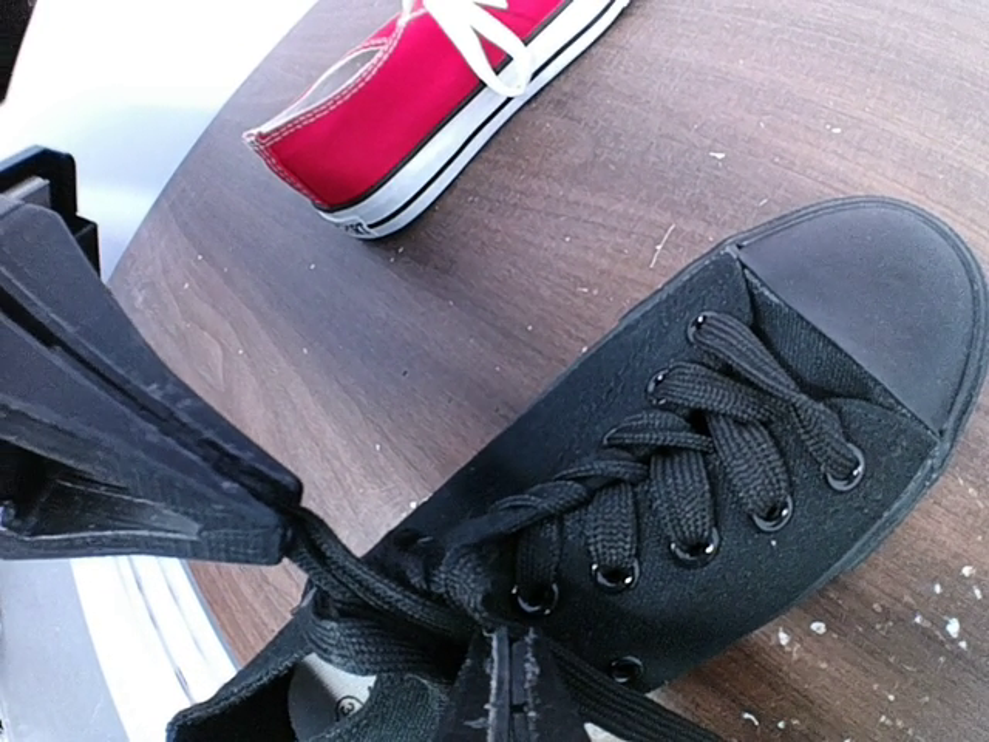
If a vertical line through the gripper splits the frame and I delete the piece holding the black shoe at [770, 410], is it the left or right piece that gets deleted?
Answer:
right
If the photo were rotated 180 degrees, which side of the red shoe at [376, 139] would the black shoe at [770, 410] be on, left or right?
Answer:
left
